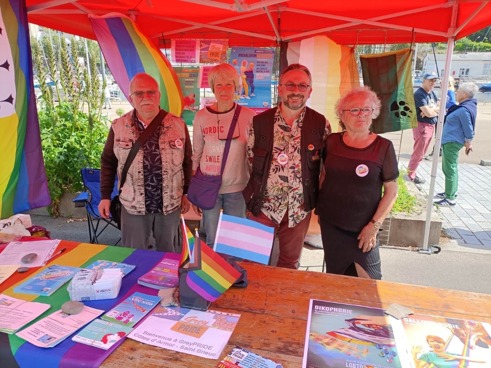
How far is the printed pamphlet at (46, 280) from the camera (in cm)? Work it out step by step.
Endpoints: (13, 291), (80, 268)
Real size: about 33.4 cm
Size in the image = sqrt((80 - 13)^2 + (291 - 268)^2) = 71 px
Focal length: about 340 px
Distance from the camera = focal length * real size / size in the image = 340 * 33.4 / 71 = 159.9 cm
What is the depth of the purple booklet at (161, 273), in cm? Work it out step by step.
Endpoints: (137, 279), (178, 279)
Real size: about 19.9 cm
Size in the image = 178 - 137 = 41 px
Distance from the camera = focal length * real size / size in the image = 340 * 19.9 / 41 = 165.0 cm
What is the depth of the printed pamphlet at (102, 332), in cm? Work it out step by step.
Endpoints: (72, 340), (132, 328)
Real size: about 22.9 cm
Size in the image = sqrt((132 - 72)^2 + (340 - 328)^2) = 61 px
Distance from the camera = focal length * real size / size in the image = 340 * 22.9 / 61 = 127.6 cm
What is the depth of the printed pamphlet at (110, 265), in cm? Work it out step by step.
Endpoints: (85, 268), (135, 266)
Real size: about 25.5 cm
Size in the image = sqrt((135 - 85)^2 + (268 - 266)^2) = 50 px
Distance from the camera = focal length * real size / size in the image = 340 * 25.5 / 50 = 173.4 cm
